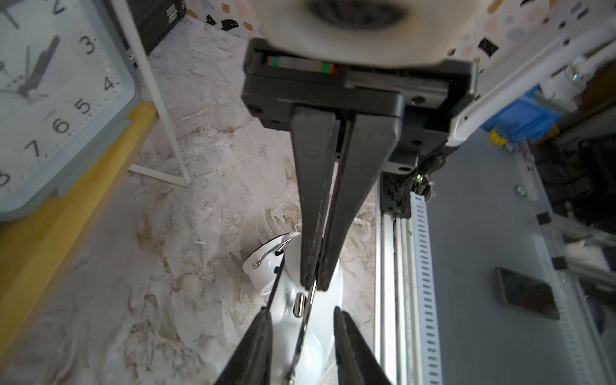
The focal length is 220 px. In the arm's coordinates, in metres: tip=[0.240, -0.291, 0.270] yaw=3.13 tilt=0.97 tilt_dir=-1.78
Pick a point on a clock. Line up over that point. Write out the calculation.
Clock: pixel (69, 82)
Spot straight below the gripper: (291, 322)
Offset right in the image: about -0.165 m
Offset up in the image: about 0.145 m
Image right, in the arm's axes = (cos(yaw), sin(yaw)) = (cos(3.13), sin(3.13)) = (-1.000, 0.012)
Image up, in the arm's axes = (-sin(yaw), cos(yaw)) = (-0.012, -1.000)
Move = offset right * image right + offset up * image up = -0.165 * (-1.000, 0.012) + 0.145 * (-0.012, -1.000) = (0.163, -0.147) m
Goal = tip + move = (0.240, -0.291) + (0.163, -0.147) = (0.403, -0.438) m
Distance to move = sqrt(0.163^2 + (-0.147)^2) = 0.219 m
Lined up before moving (within 0.02 m)? 0.219 >= 0.02, so no
